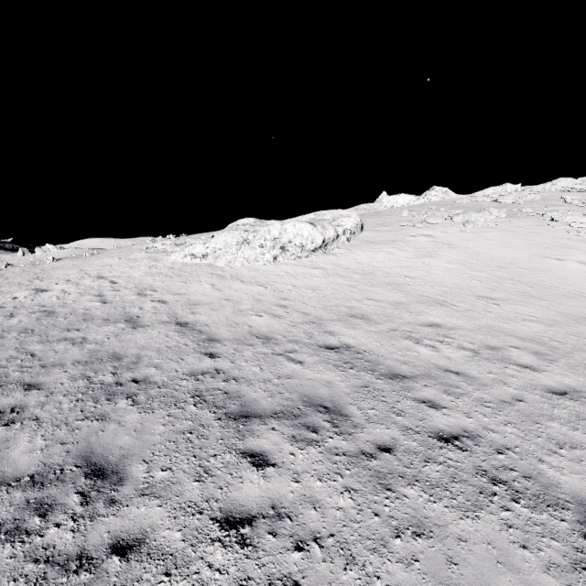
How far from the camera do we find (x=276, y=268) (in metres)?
18.7

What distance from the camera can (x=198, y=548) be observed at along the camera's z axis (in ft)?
11.8

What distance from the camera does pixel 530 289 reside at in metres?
14.3

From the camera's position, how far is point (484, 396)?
278 inches

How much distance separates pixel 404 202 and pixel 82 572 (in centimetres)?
4214

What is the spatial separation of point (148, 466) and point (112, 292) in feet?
43.6

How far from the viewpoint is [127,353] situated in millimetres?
8594

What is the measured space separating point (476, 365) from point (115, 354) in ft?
34.3

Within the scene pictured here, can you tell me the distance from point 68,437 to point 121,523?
2.34 m

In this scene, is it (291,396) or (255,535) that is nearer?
(255,535)

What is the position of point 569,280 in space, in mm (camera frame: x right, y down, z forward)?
(14273, -639, 15148)

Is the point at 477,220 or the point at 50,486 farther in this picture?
the point at 477,220

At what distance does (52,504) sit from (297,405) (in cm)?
418

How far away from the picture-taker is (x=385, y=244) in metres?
21.8

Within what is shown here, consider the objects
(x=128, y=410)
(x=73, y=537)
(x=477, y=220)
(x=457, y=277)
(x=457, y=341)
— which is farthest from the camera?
(x=477, y=220)

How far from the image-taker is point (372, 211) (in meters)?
35.9

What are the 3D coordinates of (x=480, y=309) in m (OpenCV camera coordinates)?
(7.95, 0.68, 12.45)

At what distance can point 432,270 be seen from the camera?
1708cm

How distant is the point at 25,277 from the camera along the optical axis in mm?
19828

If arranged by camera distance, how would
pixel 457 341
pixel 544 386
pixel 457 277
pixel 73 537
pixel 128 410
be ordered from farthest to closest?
1. pixel 457 277
2. pixel 457 341
3. pixel 544 386
4. pixel 128 410
5. pixel 73 537

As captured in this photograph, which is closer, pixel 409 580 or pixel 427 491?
pixel 409 580

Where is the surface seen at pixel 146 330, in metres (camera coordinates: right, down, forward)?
(-5.24, 1.33, 10.51)

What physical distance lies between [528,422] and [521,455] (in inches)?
49.2
